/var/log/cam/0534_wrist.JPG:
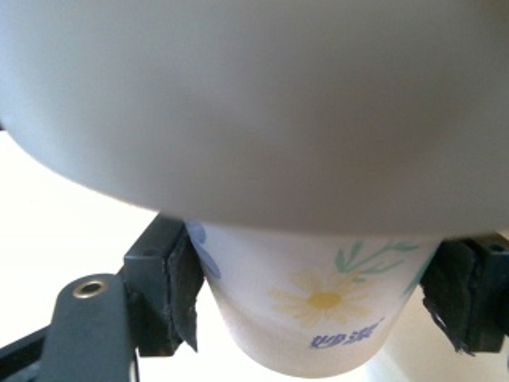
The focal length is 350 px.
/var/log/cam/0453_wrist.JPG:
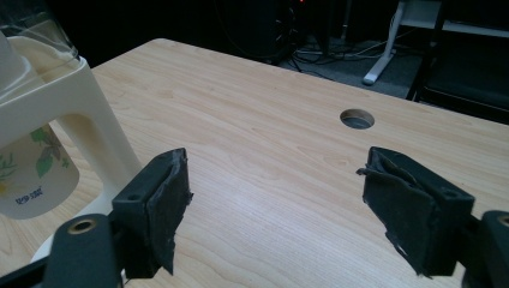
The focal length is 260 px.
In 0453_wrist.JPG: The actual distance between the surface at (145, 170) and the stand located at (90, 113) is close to 0.108 m.
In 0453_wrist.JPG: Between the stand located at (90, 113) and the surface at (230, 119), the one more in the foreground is the stand located at (90, 113).
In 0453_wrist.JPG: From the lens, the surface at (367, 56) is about 1.899 m away.
